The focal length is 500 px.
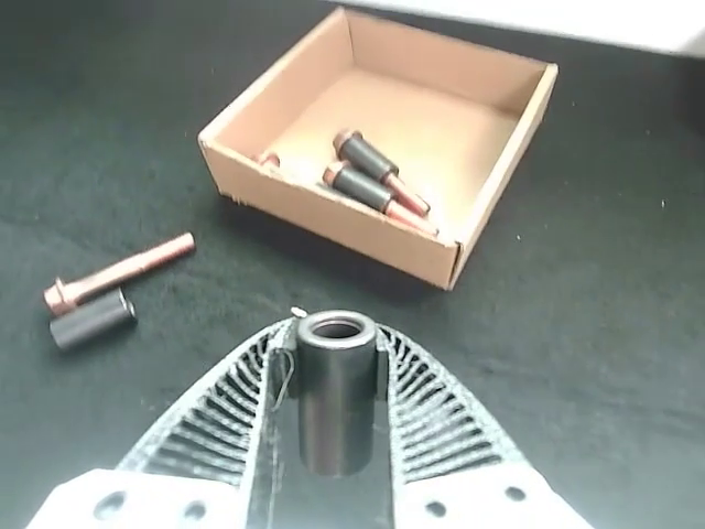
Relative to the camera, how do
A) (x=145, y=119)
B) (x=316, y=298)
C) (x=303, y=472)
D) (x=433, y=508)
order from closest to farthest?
(x=433, y=508) → (x=303, y=472) → (x=316, y=298) → (x=145, y=119)

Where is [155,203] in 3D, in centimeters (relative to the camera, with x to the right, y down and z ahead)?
(-12.5, -3.5, 32.7)

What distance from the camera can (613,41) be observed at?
412 millimetres

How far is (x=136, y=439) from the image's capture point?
233 mm

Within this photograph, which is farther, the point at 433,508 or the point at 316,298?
the point at 316,298

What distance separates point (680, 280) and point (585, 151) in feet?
0.354

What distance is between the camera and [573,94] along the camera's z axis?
0.376 m

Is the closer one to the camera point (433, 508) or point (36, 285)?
point (433, 508)

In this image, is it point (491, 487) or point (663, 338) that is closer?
point (491, 487)

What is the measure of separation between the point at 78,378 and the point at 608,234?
300mm

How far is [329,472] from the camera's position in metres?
0.128

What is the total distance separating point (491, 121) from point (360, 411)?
0.269 metres

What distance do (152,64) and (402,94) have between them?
0.222 metres

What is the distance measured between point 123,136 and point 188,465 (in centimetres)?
34.3

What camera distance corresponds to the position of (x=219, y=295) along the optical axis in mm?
279

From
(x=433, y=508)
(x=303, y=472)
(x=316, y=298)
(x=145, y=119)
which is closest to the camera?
(x=433, y=508)

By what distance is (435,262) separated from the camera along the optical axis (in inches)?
9.90

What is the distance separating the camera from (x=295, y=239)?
30.1 cm

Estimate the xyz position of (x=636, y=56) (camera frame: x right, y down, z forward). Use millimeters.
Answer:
(231, -161, 403)

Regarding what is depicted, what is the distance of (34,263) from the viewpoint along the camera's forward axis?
30.2cm

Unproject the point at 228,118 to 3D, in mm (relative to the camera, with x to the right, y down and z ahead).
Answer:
(-69, -81, 290)

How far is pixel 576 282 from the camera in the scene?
274 millimetres

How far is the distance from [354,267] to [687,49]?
13.21 inches
